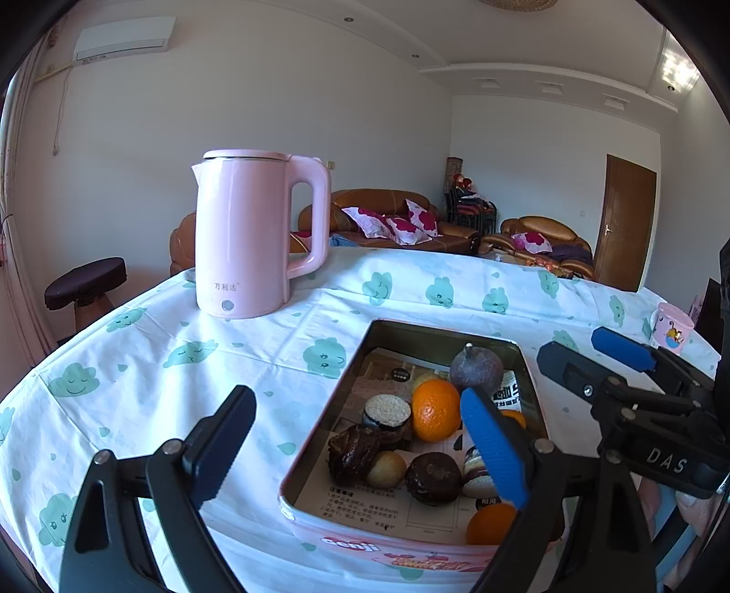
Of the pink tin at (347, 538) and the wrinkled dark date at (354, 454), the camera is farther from the wrinkled dark date.
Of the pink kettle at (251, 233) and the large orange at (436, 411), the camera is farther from the pink kettle.
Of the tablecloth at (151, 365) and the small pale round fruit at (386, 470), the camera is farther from the tablecloth.
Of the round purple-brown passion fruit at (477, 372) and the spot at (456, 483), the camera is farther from the round purple-brown passion fruit at (477, 372).
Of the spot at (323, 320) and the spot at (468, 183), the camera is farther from the spot at (468, 183).
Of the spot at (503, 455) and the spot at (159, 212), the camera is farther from the spot at (159, 212).
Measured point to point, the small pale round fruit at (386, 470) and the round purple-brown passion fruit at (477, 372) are 111 mm apart.
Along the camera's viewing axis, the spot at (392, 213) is 2876 mm out.
